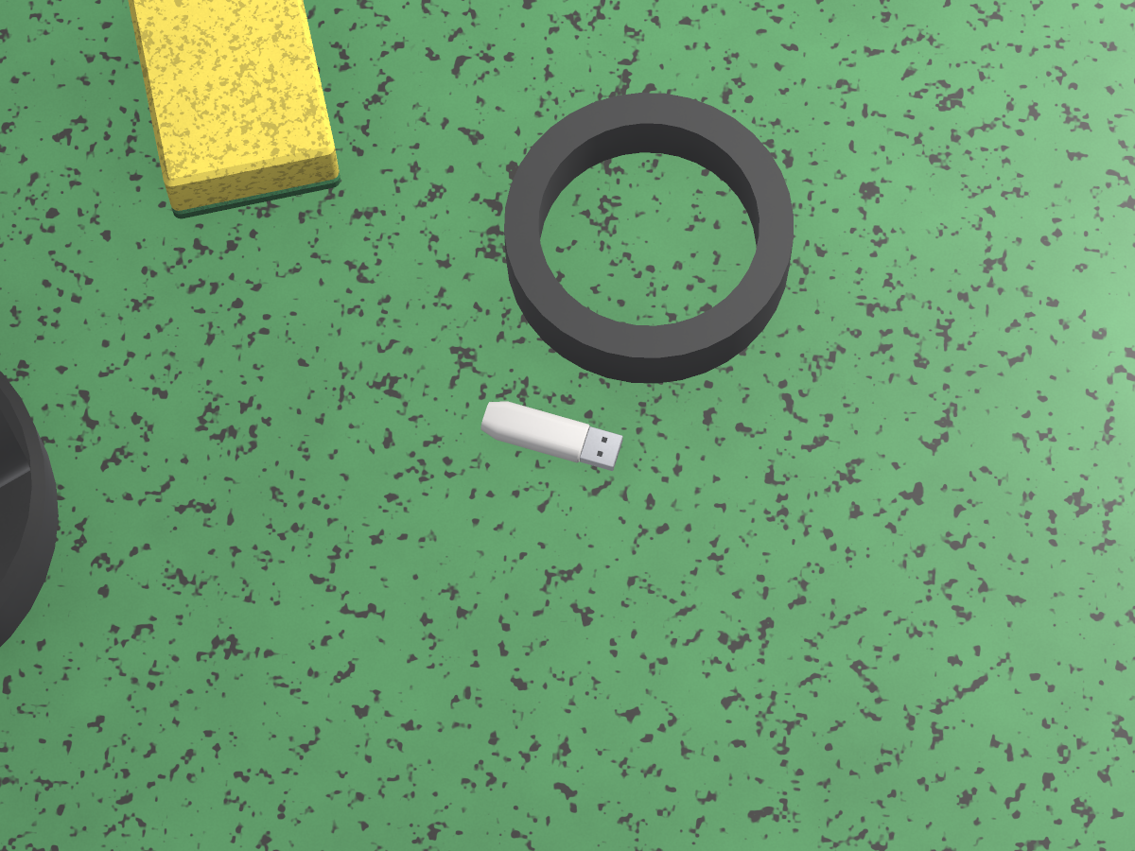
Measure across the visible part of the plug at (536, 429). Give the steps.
Actual size ≈ 4.7 cm
Endpoints: (484, 415), (617, 453)
Size in the image = √((617 - 484)² + (453 - 415)²) = 138 px
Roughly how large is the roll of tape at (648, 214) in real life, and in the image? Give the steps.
Actual size ≈ 10.3 cm
Endpoints: (648, 93), (648, 382)
Size in the image = 382 - 93 = 289 px
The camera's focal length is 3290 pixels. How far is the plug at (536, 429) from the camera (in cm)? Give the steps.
Depth = focal length × actual size / size in the image = 3290 × 4.7 / 138 = 112.1 cm
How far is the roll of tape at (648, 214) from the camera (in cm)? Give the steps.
Depth = focal length × actual size / size in the image = 3290 × 10.3 / 289 = 117.3 cm
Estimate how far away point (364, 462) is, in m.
1.124
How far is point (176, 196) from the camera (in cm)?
113.8
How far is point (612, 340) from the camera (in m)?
1.113
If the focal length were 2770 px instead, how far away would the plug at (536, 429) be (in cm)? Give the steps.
Depth = focal length × actual size / size in the image = 2770 × 4.7 / 138 = 94.3 cm
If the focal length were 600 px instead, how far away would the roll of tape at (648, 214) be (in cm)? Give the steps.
Depth = focal length × actual size / size in the image = 600 × 10.3 / 289 = 21.4 cm
